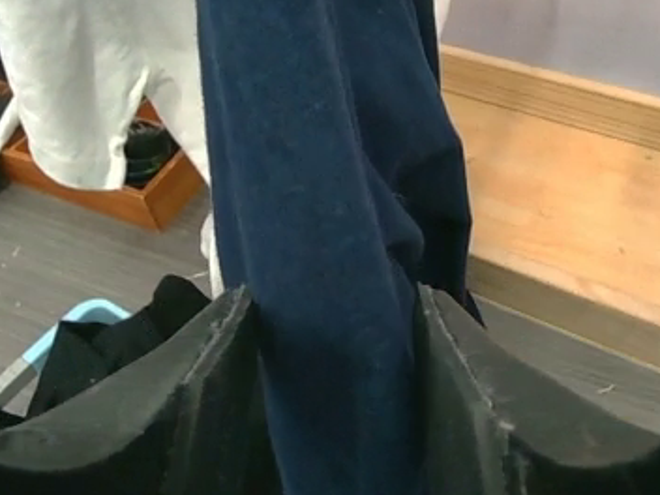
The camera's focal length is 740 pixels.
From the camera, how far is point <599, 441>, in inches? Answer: 2.8 inches or so.
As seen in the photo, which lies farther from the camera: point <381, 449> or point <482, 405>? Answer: Point <381, 449> lies farther out.
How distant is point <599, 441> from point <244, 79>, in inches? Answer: Close to 3.1 inches.
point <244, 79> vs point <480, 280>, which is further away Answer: Point <480, 280> is farther.
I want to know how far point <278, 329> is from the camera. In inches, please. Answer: I'd estimate 5.2 inches.
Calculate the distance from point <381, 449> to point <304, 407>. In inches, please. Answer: Around 0.6 inches.
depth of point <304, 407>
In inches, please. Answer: Maybe 5.3 inches.
